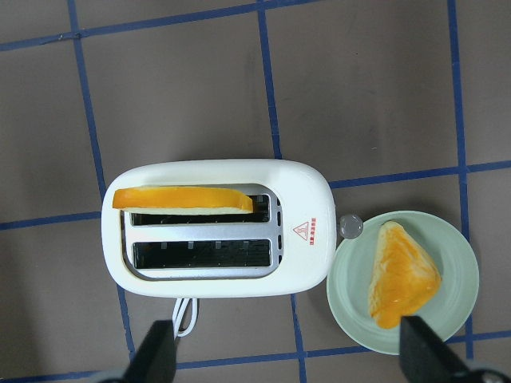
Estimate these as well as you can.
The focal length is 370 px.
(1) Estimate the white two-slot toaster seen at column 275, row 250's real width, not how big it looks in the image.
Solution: 12.9 centimetres
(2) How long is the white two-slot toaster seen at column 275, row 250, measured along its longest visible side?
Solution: 21.9 centimetres
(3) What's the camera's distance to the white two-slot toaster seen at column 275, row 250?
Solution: 34.7 centimetres
